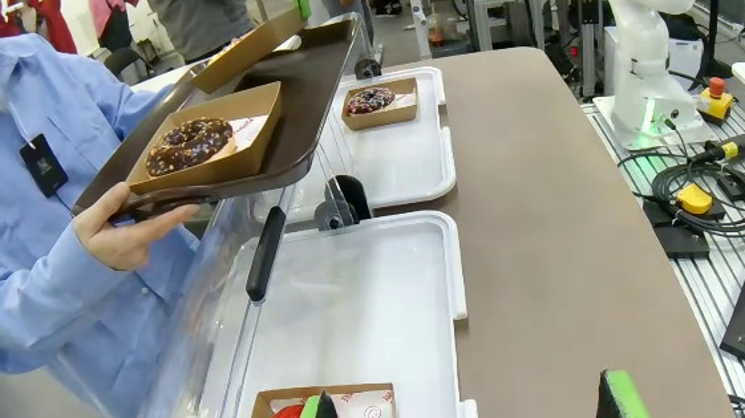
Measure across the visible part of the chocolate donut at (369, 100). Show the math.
Physical size ≈ 8.7 cm
Edges: (348, 103), (394, 96)
Size in pixels = √((394 - 348)² + (103 - 96)²) = 47 px
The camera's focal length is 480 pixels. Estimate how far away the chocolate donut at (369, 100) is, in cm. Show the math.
Distance = focal length × physical size / size in pixels = 480 × 8.7 / 47 = 88.9 cm
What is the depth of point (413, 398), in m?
0.455
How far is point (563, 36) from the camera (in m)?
2.671
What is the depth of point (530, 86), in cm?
89.3
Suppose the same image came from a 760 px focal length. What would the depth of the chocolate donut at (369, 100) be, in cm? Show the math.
Distance = focal length × physical size / size in pixels = 760 × 8.7 / 47 = 140.7 cm
